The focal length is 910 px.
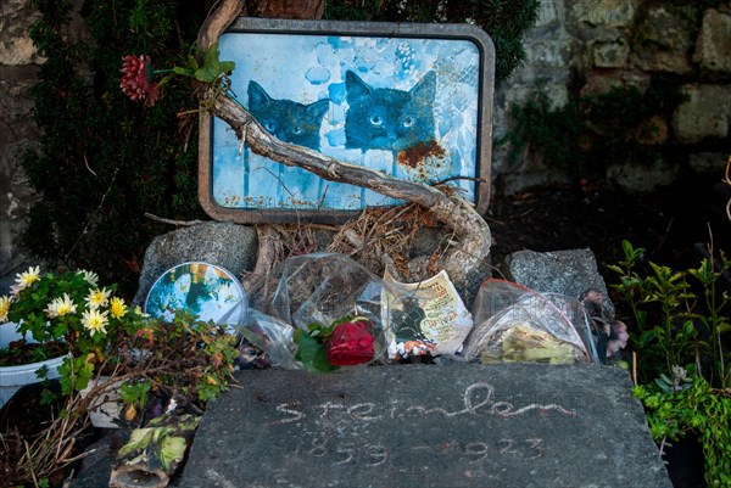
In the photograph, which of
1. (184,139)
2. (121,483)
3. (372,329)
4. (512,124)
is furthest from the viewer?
(512,124)

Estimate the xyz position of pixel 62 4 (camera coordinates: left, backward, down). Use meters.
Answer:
(1.15, -3.45, -0.91)

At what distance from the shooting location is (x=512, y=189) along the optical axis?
4816 mm

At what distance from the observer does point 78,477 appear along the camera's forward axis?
2.49 metres

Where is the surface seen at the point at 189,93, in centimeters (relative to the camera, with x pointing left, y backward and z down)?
(65, -334, -56)

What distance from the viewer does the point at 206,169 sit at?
3139 mm

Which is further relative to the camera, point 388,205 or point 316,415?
point 388,205

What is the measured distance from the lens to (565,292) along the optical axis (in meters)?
3.15

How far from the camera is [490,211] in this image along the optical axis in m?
4.70

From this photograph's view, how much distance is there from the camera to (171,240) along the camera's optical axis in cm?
322

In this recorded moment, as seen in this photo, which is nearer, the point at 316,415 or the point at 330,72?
the point at 316,415

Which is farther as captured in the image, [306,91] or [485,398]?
[306,91]

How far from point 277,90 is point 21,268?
5.21ft

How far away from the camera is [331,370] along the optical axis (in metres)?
2.49

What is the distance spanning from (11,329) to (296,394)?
1.28 meters

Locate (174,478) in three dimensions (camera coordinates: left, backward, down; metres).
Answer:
(0.49, -2.31, 0.60)

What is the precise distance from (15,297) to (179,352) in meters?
0.66

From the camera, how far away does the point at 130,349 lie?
2.51 metres

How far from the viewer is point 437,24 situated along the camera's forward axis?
10.3 ft

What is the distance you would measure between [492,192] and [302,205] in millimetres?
1831

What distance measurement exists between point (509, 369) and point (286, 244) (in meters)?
1.00

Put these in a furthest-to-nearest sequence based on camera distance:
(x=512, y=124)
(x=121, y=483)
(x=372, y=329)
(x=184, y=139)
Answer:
(x=512, y=124) > (x=184, y=139) > (x=372, y=329) > (x=121, y=483)

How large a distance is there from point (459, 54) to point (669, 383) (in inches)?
51.4
